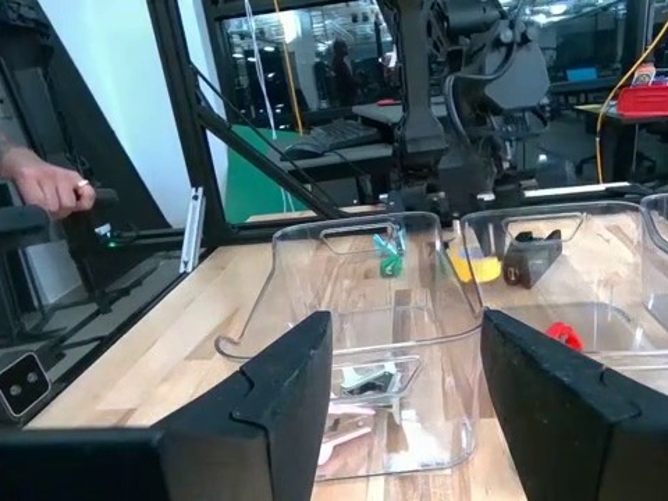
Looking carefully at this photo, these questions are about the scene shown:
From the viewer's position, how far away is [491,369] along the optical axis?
96 millimetres

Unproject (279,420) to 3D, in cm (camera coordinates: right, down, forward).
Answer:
(-0.8, 2.4, 6.5)

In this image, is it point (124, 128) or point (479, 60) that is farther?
point (124, 128)

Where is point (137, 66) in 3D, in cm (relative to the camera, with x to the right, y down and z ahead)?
(-131.8, -124.0, 313.0)

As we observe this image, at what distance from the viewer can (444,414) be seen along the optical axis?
32.3 centimetres

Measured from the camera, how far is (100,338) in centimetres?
52.3

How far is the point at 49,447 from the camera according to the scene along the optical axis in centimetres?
3.8

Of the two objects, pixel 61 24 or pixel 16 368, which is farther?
pixel 61 24

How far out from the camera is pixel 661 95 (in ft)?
7.684

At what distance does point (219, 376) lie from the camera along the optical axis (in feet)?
1.399

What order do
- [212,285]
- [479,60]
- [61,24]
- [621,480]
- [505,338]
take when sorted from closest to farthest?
1. [621,480]
2. [505,338]
3. [479,60]
4. [212,285]
5. [61,24]

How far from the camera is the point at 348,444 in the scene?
0.317 metres

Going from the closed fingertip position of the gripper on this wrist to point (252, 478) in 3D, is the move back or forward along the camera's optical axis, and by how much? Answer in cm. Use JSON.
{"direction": "back", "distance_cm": 5.2}

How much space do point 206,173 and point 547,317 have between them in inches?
21.90

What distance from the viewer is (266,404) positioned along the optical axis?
0.065m

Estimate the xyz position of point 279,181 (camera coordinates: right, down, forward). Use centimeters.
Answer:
(-9.0, -11.5, 76.9)

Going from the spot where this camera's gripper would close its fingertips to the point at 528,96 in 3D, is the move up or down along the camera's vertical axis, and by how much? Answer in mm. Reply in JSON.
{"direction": "up", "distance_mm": 157}

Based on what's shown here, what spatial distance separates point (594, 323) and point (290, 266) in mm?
331

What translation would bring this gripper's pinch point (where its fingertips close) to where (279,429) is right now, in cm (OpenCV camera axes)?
(-2.6, 0.6, -4.3)

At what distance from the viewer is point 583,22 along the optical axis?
11.221 ft

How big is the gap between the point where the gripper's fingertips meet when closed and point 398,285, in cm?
44.7

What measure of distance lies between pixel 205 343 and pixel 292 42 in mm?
3378

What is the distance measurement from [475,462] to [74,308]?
3303 mm

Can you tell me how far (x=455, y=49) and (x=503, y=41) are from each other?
4.2 cm

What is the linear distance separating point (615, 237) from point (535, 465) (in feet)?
2.025

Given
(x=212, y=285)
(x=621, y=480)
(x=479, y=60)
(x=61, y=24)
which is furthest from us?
(x=61, y=24)
